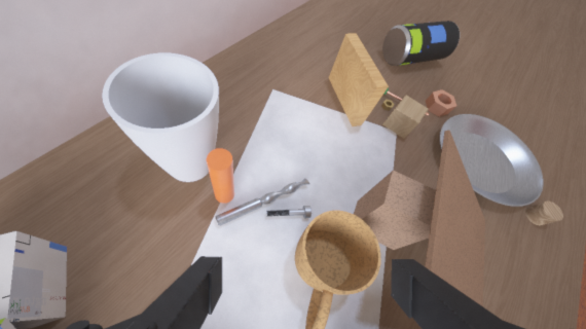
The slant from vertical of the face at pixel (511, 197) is 58 deg.
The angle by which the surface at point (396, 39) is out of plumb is 0 deg.
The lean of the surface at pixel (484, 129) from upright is 58 deg.
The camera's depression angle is 59 deg.
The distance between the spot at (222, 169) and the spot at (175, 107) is 4.2 inches.
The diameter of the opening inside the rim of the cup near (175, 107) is 3.2 inches.
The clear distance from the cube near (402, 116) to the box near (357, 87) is 1.5 inches.
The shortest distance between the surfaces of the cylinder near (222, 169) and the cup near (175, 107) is 0.4 inches.
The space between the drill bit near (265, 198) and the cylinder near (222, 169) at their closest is 0.5 inches.
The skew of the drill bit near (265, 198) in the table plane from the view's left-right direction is 29 deg.
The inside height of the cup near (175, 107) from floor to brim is 4.8 inches.
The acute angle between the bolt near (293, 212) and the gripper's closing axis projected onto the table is 6 deg.
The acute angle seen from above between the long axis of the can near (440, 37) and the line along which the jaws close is 20 deg.
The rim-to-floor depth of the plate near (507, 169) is 0.6 inches.
